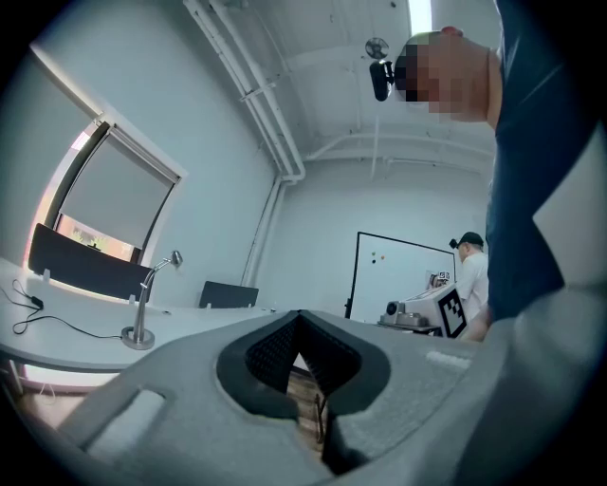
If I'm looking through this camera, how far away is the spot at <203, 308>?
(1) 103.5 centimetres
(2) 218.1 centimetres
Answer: 1
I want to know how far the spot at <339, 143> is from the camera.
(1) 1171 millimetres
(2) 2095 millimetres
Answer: 2
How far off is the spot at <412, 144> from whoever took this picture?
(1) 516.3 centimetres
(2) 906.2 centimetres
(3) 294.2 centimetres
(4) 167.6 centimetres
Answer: 4
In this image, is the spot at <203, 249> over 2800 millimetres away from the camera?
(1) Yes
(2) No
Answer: 2
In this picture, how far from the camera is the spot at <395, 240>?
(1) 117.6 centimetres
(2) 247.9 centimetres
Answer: 1
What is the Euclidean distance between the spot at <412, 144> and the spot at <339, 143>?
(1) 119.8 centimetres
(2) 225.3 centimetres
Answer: 1
